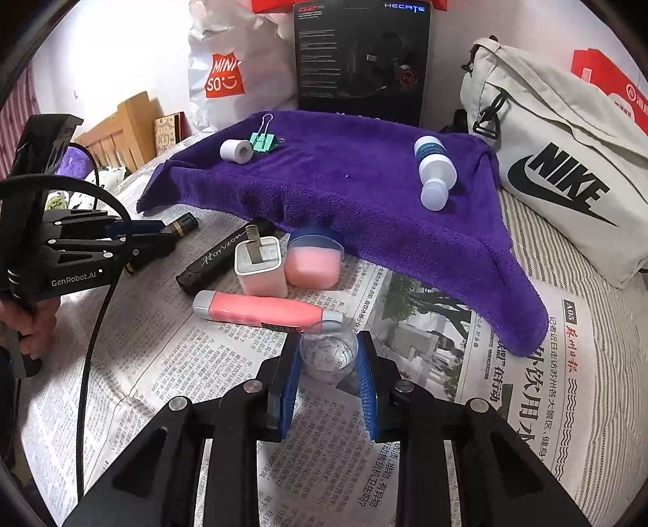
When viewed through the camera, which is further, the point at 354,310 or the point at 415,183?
the point at 415,183

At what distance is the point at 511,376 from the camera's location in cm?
10.6

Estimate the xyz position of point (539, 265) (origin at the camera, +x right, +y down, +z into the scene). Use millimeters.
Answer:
(183, -9, 161)

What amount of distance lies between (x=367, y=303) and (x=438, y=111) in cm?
40.6

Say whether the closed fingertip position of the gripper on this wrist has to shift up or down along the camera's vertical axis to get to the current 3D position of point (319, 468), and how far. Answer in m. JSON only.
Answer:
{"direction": "down", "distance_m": 0.047}

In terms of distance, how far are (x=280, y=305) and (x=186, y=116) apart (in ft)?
2.655

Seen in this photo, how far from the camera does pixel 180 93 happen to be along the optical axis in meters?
0.511

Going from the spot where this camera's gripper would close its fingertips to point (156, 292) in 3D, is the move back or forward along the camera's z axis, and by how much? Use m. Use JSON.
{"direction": "forward", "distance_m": 0.019}

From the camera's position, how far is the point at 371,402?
7.3 cm

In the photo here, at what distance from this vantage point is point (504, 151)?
20.4 cm

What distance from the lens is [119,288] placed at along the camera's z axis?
15.0cm

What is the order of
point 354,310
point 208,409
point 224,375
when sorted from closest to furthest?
point 208,409 → point 224,375 → point 354,310

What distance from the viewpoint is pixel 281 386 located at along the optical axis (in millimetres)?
77

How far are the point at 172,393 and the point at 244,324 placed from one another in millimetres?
59

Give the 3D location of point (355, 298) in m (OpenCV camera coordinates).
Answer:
(0.015, 0.013, 0.146)

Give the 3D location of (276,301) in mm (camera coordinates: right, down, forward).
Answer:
(-29, 14, 131)

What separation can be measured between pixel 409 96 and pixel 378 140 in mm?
102

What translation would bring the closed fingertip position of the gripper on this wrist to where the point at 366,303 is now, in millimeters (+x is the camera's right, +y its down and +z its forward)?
(20, -21, 14)

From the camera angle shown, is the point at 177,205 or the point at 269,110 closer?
the point at 177,205

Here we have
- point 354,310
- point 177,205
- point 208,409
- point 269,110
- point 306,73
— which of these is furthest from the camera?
point 269,110

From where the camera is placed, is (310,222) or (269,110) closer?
(310,222)

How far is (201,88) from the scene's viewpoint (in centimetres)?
31.0

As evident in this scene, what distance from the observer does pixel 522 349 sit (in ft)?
0.356

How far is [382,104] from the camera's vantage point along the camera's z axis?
30.6 centimetres

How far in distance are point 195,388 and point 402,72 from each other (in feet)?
1.356

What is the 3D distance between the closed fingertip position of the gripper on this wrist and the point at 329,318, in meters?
0.015

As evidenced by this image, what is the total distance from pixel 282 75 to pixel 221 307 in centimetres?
39.4
